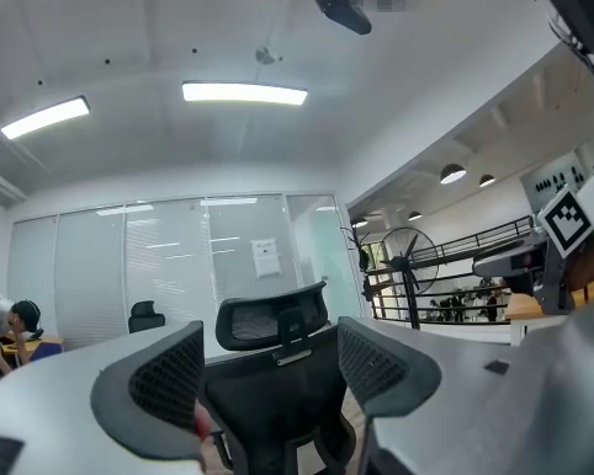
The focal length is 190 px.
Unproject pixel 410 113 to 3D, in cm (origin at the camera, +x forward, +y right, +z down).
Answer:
(175.7, 135.8, -141.1)

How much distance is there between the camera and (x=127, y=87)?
48.68 inches

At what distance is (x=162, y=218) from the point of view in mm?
1844

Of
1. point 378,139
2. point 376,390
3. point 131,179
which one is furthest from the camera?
point 378,139

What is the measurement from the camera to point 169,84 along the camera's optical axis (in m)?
1.46

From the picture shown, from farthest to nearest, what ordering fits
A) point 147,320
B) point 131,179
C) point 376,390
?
1. point 131,179
2. point 147,320
3. point 376,390

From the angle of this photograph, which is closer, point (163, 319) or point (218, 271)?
point (163, 319)

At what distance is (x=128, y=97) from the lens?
1343mm

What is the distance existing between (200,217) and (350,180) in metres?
2.29

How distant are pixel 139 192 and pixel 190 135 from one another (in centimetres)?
109.9

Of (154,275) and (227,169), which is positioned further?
(227,169)

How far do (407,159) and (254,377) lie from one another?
2410mm

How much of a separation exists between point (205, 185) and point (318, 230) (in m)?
1.70

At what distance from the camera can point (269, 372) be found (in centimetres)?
38.7

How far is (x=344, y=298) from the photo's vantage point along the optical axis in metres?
2.62

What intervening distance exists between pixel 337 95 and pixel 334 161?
1136 mm

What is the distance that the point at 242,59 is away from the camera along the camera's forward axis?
1547 millimetres

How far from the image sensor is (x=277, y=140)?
2.80 metres

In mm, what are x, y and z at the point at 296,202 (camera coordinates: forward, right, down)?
(2688, -5, -514)

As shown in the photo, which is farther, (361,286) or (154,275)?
(361,286)

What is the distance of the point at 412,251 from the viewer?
5.961 feet

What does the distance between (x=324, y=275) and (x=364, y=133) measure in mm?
2156

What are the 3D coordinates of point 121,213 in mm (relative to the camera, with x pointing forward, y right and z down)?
(1631, -2055, -267)
